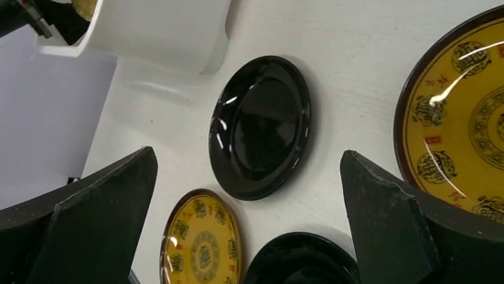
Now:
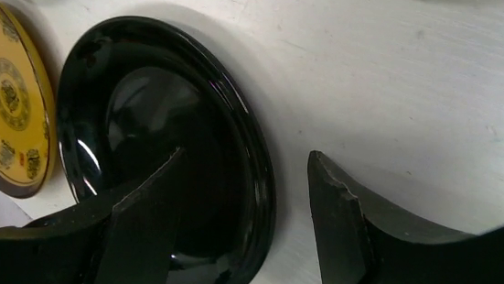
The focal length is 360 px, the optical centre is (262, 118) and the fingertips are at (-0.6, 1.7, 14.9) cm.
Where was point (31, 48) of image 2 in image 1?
[235, 231]
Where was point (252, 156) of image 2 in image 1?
out of view
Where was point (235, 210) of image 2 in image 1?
out of view
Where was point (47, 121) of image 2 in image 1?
[232, 282]
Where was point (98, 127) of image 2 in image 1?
out of view
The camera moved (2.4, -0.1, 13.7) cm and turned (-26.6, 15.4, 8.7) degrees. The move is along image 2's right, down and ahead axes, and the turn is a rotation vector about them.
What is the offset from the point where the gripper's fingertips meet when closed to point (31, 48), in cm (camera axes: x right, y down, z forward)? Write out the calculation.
In image 1: (235, 231)
Lens distortion: small
Corrected for the turn = (235, 231) rotated by (26.6, -15.4, -8.7) degrees = (140, 71)
Disparity in x = 140 - 31 = 109 px
Pixels from centre = 140 - 262 = -122 px
Depth = (focal length × move right - pixels from centre × move ahead) / disparity = (360 × 2.4 - (-122) × 13.7) / 109 = (864 - (-1671.4)) / 109 = 2535.4 / 109 = 23.3 cm
Right of the camera ≈ -15.2 cm
Down from the camera ≈ -4.6 cm
Offset = (right, down, depth) - fingertips = (-15.2, -4.6, 23.3) - (-0.6, 1.7, 14.9) = (-14.6, -6.3, 8.4) cm
Would closing now pinch that exact spot? no
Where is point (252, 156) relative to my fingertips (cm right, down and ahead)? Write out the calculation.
In image 1: out of view, so can't triangulate
Depth ≈ 14.6 cm
Right of the camera = (x - centre x) × depth / focal length = (252 - 262) × 14.6 / 360 = -0.4 cm
Down from the camera = (y - centre y) × depth / focal length = (156 - 118) × 14.6 / 360 = 1.5 cm
Offset = (right, down, depth) - fingertips = (-0.4, 1.5, 14.6) - (-0.6, 1.7, 14.9) = (0.2, -0.2, -0.3) cm
Would closing now pinch that exact spot? yes
